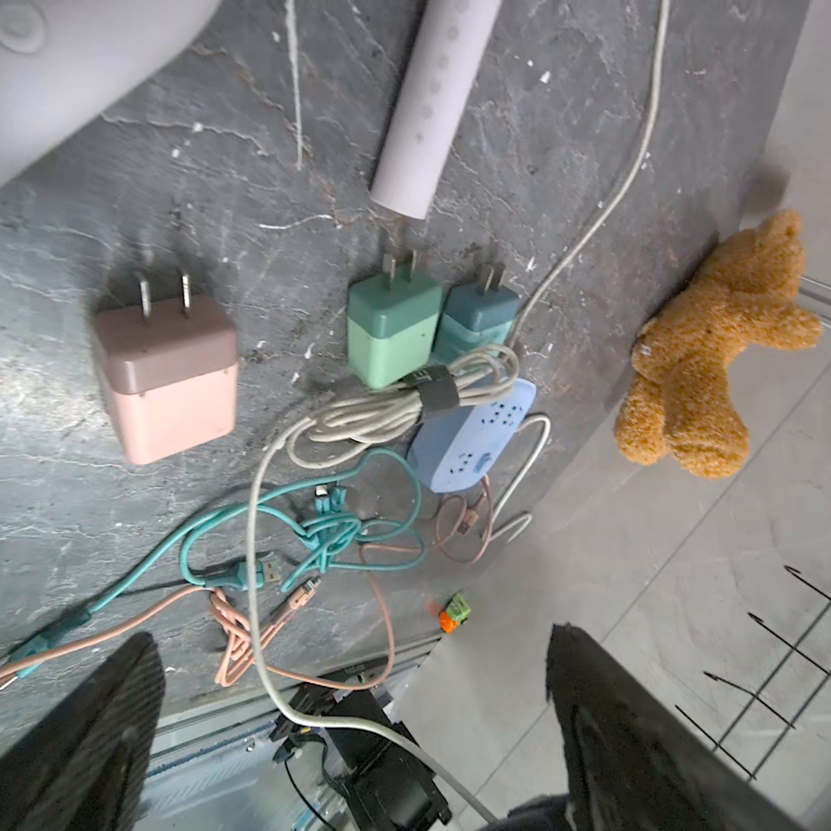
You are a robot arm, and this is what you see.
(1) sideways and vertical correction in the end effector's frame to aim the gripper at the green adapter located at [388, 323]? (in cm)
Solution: right 1.4 cm, up 2.2 cm
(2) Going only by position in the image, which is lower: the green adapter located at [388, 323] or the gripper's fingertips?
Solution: the gripper's fingertips
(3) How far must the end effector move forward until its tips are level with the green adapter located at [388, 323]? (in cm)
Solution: 13.6 cm
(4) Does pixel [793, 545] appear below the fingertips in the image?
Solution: no
